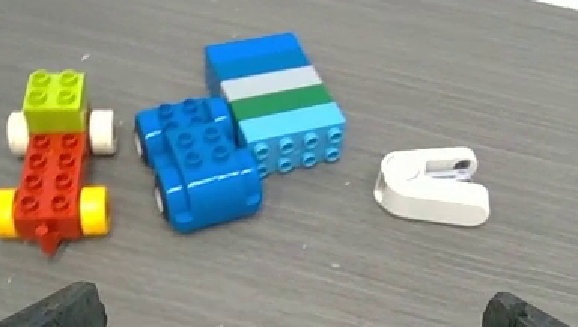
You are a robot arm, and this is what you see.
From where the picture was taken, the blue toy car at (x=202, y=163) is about 36.7 centimeters away.
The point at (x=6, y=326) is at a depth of 11.5 centimeters.
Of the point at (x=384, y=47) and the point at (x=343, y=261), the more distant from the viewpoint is the point at (x=384, y=47).
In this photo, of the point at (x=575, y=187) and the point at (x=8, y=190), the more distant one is the point at (x=575, y=187).
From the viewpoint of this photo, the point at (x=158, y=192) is 37.4 centimeters away.
